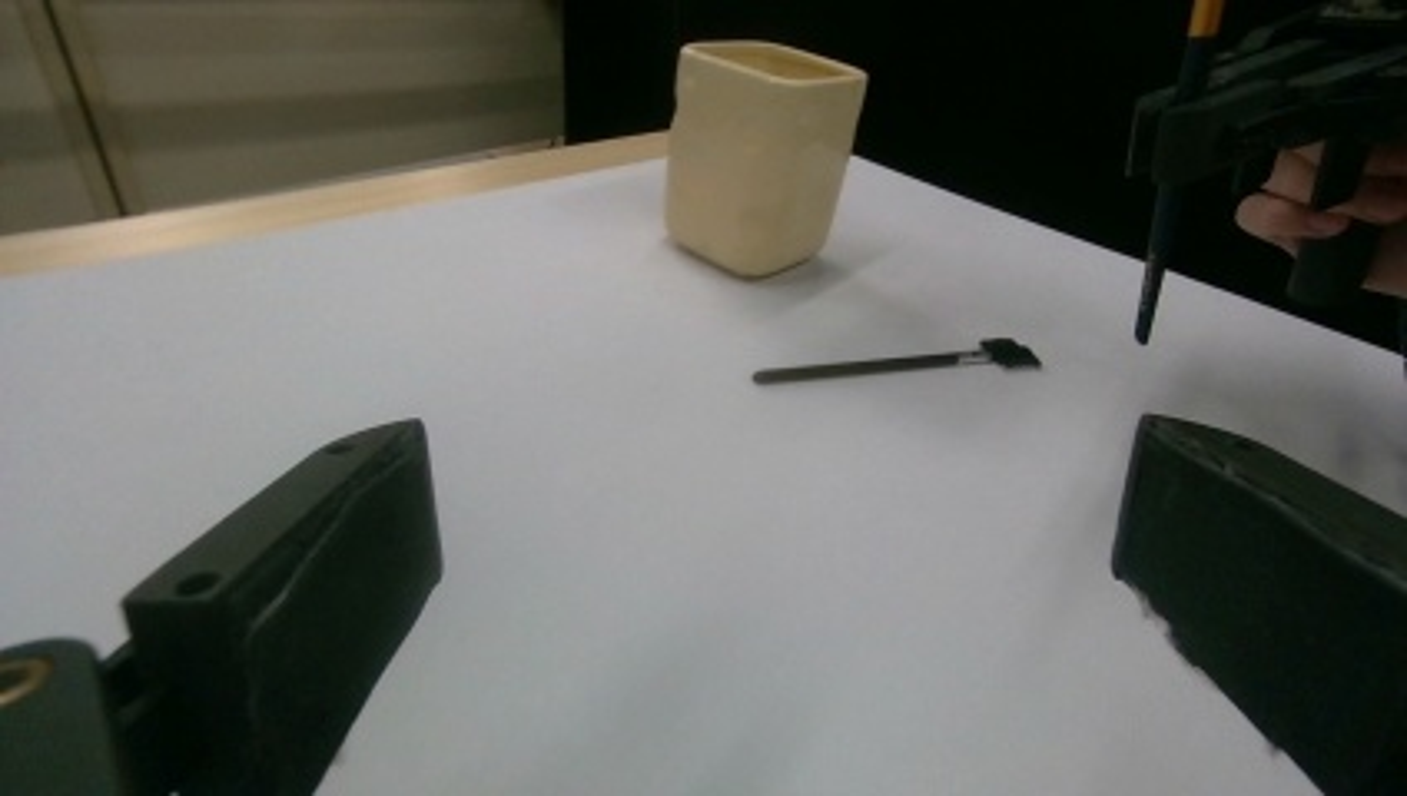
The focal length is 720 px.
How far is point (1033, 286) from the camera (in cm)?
46.2
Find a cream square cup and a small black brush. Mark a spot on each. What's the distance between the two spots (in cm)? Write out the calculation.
Cream square cup: pixel (764, 157), depth ≈ 36.4 cm
Small black brush: pixel (897, 363), depth ≈ 35.3 cm
Gap in the image plane ≈ 12.3 cm
Depth gap = 36.4 − 35.3 = 1.1 cm
Total distance = √(gap in the image plane² + depth gap²) = √(12.3² + 1.1²) = 12.3 cm
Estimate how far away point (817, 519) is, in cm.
26.2
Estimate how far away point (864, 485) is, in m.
0.281
